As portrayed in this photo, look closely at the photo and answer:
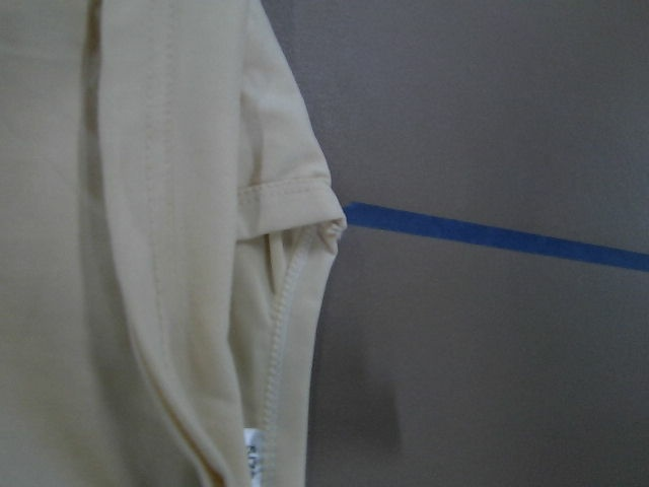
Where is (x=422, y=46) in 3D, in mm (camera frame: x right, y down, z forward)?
(47, -95, 227)

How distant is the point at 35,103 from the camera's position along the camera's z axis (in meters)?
0.150

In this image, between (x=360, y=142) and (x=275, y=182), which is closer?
(x=275, y=182)

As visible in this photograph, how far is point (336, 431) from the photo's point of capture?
16.9cm

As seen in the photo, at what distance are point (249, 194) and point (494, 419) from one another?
0.138 meters

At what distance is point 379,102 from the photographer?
0.686ft

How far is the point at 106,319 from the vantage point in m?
0.144

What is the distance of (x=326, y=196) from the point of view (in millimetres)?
177

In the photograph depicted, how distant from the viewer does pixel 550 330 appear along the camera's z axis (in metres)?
0.223

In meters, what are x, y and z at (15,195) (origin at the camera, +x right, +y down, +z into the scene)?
(-0.094, -0.014, 0.142)

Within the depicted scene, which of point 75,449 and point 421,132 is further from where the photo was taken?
point 421,132

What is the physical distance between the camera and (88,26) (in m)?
0.161

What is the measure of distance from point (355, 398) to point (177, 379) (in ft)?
0.214

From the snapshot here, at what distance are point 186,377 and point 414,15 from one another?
0.637 feet

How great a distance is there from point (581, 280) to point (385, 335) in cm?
12.0

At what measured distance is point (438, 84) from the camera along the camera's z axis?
226 millimetres

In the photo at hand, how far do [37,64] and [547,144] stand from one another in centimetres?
23.3

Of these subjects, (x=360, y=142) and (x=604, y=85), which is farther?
(x=604, y=85)

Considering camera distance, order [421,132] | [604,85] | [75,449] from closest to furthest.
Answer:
[75,449] → [421,132] → [604,85]

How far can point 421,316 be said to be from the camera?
0.638 feet

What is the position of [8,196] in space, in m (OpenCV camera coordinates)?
(-0.096, -0.014, 0.141)

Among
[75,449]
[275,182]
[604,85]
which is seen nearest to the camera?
[75,449]

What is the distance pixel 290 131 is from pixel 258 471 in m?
0.120
